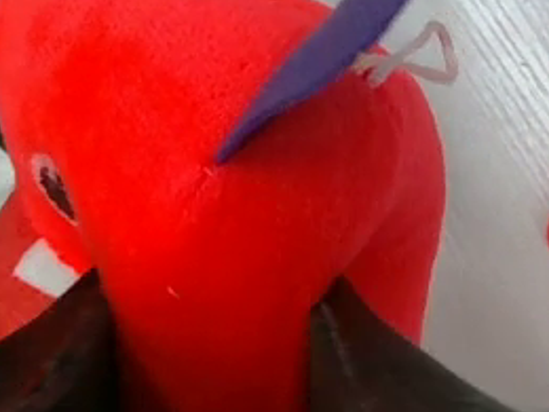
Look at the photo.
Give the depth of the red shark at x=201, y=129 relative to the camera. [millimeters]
About 114mm.
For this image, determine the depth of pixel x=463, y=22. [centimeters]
About 37cm.
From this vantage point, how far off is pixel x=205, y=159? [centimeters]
About 11cm.
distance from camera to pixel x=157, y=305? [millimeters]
About 114mm.
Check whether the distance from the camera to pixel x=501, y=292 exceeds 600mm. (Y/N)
N.
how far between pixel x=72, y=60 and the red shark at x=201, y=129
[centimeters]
About 3cm.
